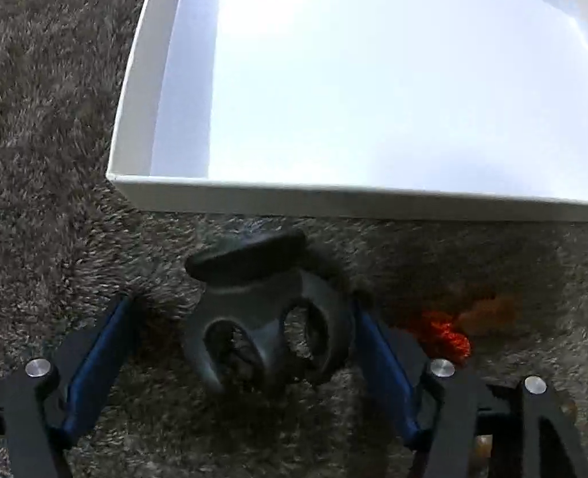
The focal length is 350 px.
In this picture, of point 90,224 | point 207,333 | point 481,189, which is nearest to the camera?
point 207,333

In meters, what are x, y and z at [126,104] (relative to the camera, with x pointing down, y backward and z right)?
(-0.042, -0.095, -0.051)

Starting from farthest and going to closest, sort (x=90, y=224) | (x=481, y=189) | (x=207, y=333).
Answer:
(x=481, y=189) → (x=90, y=224) → (x=207, y=333)

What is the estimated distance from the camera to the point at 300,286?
0.10 metres

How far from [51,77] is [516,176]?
22.9cm

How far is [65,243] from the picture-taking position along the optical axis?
0.373 ft

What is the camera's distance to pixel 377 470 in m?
0.11

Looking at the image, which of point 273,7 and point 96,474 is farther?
point 273,7

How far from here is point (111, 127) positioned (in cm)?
12.5

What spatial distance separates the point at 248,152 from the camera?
13.0cm

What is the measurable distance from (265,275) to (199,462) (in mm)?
75

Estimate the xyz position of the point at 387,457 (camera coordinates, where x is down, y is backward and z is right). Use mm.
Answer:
(84, -114, 39)

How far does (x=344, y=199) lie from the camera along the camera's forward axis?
0.352ft

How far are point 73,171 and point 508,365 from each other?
201 mm

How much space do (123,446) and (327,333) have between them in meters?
0.09

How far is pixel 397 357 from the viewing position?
0.09m

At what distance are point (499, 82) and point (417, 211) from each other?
0.11 metres

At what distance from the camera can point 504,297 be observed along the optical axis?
0.438 ft

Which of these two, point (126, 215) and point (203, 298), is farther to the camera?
point (126, 215)

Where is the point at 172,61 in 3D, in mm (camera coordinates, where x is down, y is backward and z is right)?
(-78, -134, -51)

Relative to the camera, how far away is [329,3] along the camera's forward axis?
0.15 meters
